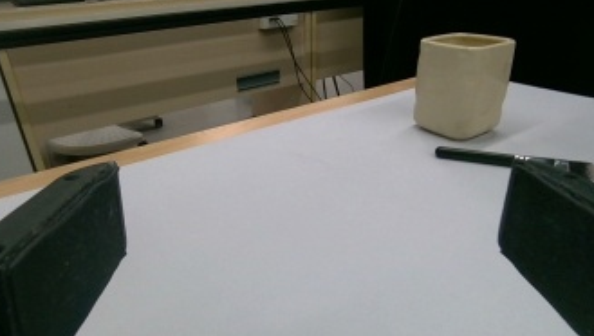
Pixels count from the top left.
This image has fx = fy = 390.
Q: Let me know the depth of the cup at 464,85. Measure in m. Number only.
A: 0.431
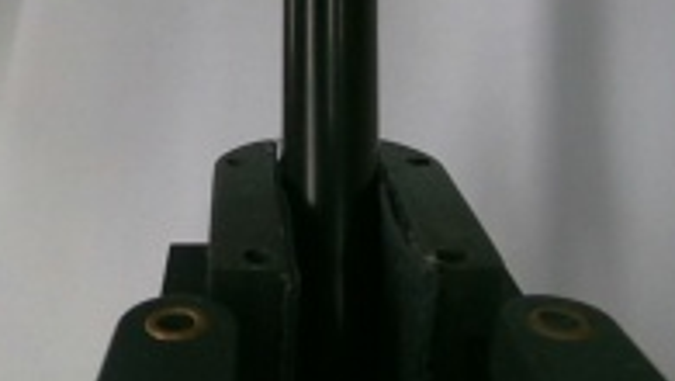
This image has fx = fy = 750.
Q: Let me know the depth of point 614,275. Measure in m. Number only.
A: 0.129
